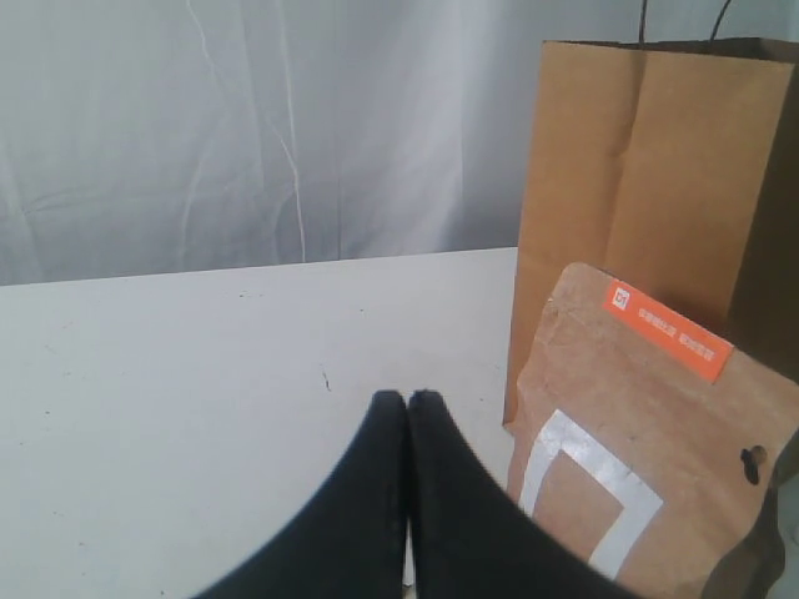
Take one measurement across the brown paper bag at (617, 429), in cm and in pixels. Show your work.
Actual size ~ 12.1 cm
Edges: (521, 373), (775, 522)
Apparent size = sqrt((775 - 521)**2 + (522 - 373)**2) = 294 px
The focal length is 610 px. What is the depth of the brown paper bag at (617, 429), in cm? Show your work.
Depth = focal length * actual size / apparent size = 610 * 12.1 / 294 = 25.1 cm
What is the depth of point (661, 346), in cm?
25.0
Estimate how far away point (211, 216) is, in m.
0.787
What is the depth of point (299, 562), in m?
0.065
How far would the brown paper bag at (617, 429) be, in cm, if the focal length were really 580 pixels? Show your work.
Depth = focal length * actual size / apparent size = 580 * 12.1 / 294 = 23.9 cm
